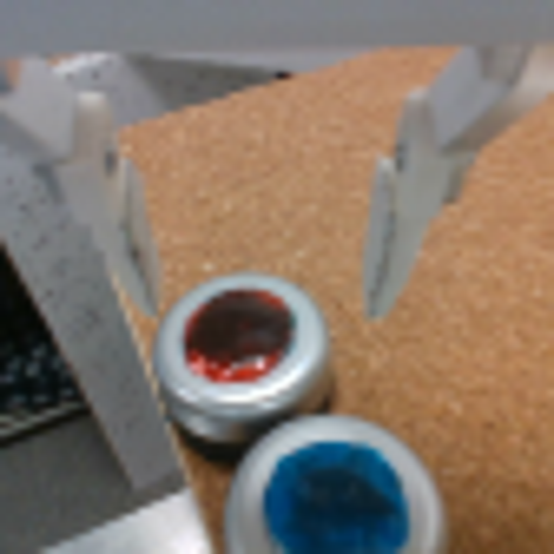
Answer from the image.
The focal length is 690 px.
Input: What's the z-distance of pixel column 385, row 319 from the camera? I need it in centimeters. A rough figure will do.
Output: 31 cm
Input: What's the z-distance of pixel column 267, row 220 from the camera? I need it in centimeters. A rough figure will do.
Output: 36 cm
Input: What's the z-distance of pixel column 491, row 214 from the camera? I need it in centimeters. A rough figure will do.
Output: 35 cm
